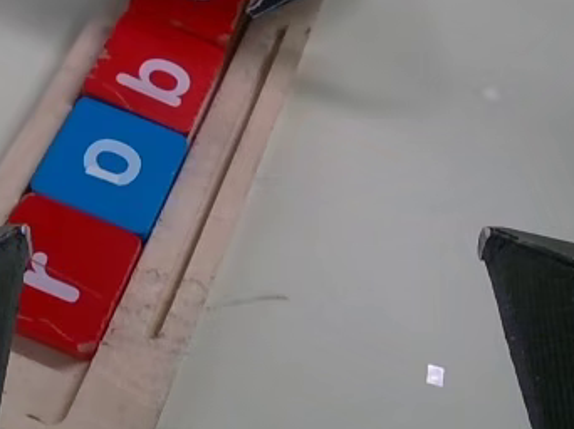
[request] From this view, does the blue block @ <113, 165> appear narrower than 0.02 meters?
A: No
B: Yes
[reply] A
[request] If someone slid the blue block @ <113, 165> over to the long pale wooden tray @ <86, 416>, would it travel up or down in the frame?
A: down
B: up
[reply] A
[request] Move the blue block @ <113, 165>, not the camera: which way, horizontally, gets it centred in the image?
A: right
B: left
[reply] A
